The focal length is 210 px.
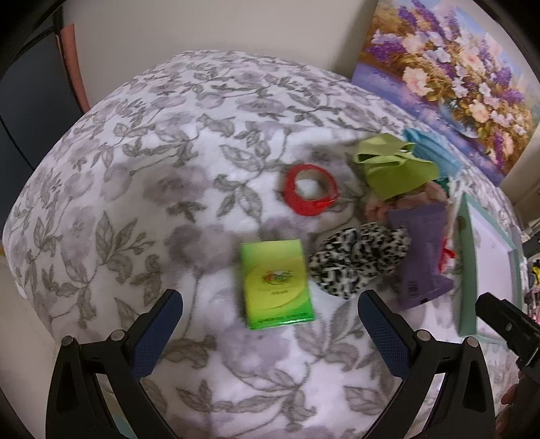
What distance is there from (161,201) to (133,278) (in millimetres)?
80

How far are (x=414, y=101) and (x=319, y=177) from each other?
0.419 metres

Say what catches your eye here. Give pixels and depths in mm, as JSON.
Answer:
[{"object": "purple pouch", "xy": [420, 250], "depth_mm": 149}, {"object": "green tissue pack", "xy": [277, 284], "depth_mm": 141}, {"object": "red tape roll", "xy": [309, 194], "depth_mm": 208}, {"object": "leopard-print scrunchie", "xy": [358, 260], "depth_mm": 159}, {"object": "lime green cloth", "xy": [392, 169], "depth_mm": 182}, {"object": "blanket", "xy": [135, 203], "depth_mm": 180}]

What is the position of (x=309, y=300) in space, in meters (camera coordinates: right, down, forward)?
(0.028, 0.048, 0.139)

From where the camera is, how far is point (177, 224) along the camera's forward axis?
17.6cm

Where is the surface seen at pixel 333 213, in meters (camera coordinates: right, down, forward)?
(0.064, -0.018, 0.201)

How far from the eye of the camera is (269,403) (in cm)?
12.1

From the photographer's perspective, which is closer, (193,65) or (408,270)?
(408,270)

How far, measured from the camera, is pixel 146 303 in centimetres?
14.3

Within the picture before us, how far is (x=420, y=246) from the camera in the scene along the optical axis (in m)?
0.149

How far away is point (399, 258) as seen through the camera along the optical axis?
0.142m

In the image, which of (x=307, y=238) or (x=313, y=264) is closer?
(x=313, y=264)

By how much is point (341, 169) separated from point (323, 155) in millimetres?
27

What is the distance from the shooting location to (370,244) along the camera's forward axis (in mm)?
156

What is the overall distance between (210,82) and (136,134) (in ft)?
0.582

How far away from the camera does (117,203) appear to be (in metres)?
0.177

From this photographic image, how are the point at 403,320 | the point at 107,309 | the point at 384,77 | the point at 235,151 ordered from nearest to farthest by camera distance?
the point at 403,320
the point at 107,309
the point at 235,151
the point at 384,77

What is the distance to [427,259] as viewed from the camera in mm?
144
